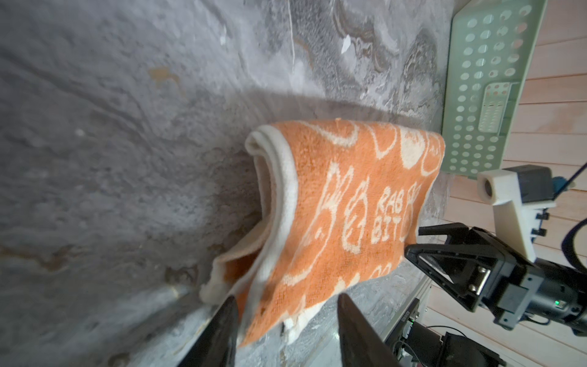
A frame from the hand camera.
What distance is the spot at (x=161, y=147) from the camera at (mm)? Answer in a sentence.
The distance between the lens and the spot at (x=161, y=147) is 73 millimetres.

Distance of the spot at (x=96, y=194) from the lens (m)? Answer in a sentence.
The distance between the lens and the spot at (x=96, y=194) is 0.064 metres.

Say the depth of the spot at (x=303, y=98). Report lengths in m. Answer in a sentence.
The estimated depth of the spot at (x=303, y=98) from the camera is 0.116 metres.

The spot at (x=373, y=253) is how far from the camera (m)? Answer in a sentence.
In camera coordinates, the spot at (x=373, y=253) has a depth of 0.183 metres.

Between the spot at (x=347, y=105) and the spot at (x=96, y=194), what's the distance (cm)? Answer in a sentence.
The estimated distance from the spot at (x=96, y=194) to the spot at (x=347, y=105) is 14.4 centimetres.

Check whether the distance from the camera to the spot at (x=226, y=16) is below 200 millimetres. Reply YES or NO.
YES

